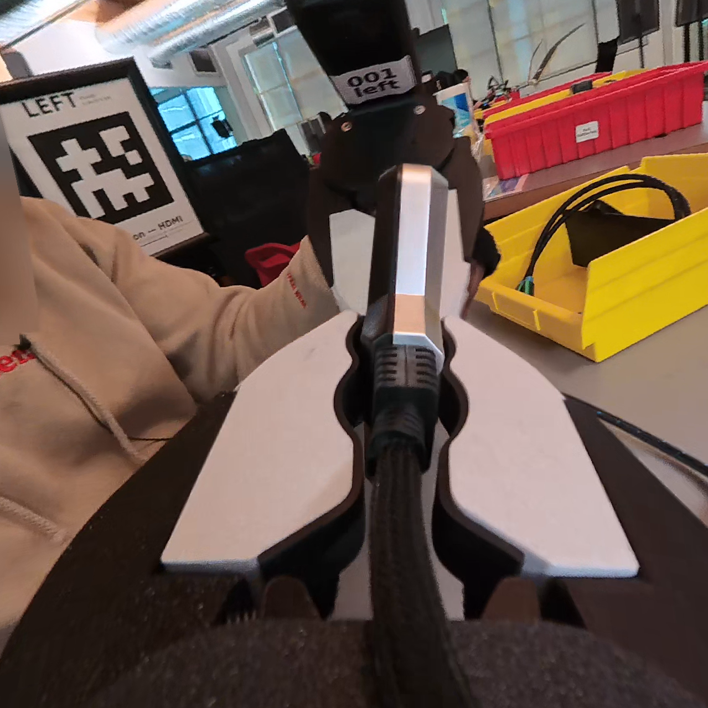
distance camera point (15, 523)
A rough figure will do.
0.33 meters
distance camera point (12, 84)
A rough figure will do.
0.69 meters
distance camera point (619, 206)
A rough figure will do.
0.54 meters
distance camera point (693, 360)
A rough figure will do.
0.34 meters
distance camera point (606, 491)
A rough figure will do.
0.07 meters
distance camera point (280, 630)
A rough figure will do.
0.05 meters
